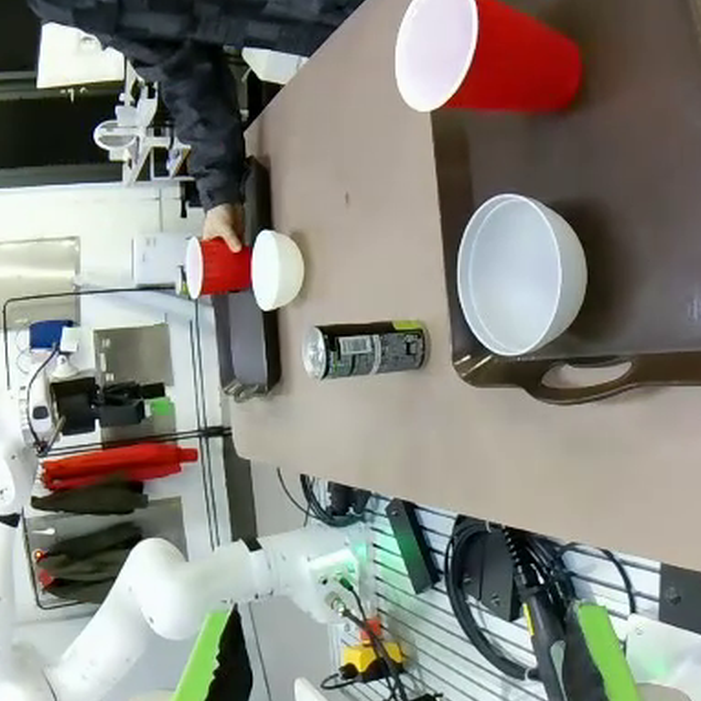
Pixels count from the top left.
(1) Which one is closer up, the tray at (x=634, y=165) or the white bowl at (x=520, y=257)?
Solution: tray
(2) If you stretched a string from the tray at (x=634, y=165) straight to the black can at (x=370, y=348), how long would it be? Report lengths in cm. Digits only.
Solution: 29.9
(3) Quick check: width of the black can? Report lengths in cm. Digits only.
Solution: 4.6
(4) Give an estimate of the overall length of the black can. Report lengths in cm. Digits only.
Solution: 11.9
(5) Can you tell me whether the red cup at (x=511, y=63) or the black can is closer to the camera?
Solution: red cup
